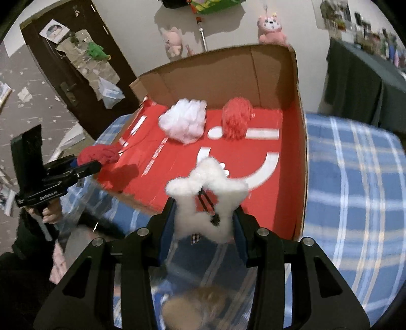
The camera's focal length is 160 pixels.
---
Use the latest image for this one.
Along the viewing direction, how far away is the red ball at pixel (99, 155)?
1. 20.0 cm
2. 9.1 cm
1.
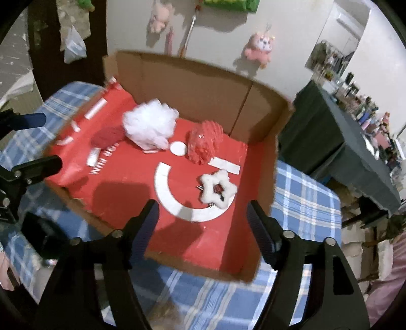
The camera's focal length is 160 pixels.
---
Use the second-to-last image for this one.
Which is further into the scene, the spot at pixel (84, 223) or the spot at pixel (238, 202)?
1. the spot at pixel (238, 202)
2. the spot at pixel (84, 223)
2.
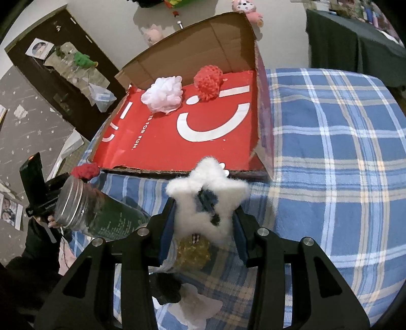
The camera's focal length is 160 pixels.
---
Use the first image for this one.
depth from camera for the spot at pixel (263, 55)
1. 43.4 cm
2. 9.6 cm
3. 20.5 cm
3.
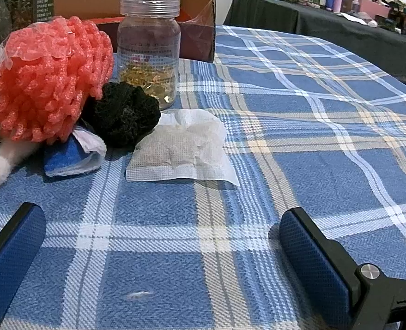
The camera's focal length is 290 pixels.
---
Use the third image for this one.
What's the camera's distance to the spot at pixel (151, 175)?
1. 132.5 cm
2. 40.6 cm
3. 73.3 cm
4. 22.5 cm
4.
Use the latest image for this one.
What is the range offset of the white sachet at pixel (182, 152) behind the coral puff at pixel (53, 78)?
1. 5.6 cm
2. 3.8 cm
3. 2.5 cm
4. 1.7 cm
2.
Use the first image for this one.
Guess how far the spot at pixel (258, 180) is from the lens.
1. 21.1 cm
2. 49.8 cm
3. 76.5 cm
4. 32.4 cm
1.
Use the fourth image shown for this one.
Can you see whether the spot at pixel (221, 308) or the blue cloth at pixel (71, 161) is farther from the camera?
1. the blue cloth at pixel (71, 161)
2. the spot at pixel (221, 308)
1.
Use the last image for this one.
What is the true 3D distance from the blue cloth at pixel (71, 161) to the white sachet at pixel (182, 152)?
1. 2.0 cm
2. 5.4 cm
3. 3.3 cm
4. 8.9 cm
2.
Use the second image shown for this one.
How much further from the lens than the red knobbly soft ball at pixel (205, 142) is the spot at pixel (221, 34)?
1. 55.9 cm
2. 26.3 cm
1.
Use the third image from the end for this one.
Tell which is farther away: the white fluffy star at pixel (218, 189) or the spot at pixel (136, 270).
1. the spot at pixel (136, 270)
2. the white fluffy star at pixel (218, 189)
2.
